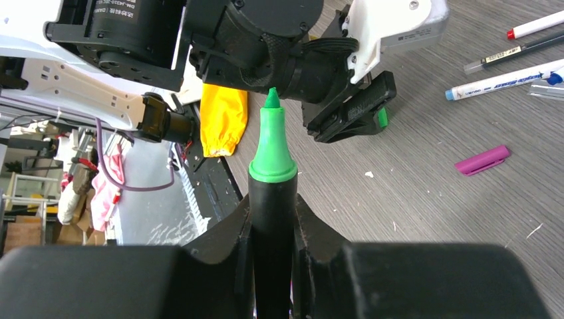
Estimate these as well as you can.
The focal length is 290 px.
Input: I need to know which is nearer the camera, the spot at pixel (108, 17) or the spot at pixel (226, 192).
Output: The spot at pixel (108, 17)
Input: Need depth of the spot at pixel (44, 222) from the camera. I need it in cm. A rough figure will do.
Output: 349 cm
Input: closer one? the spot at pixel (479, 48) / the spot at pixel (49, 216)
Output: The spot at pixel (479, 48)
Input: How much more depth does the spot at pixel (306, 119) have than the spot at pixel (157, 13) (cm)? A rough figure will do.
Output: 10 cm
